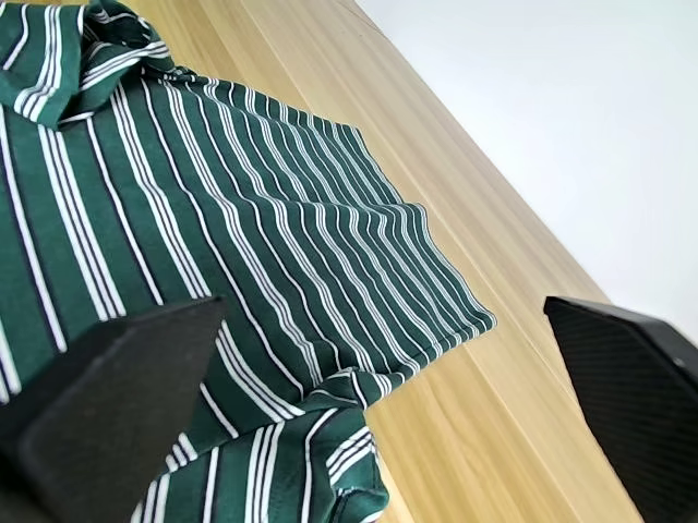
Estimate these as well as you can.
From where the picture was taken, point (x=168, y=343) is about 6.7 centimeters away.
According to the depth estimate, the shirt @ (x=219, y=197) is 22.1 centimeters from the camera.
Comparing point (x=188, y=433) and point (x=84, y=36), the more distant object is point (x=84, y=36).
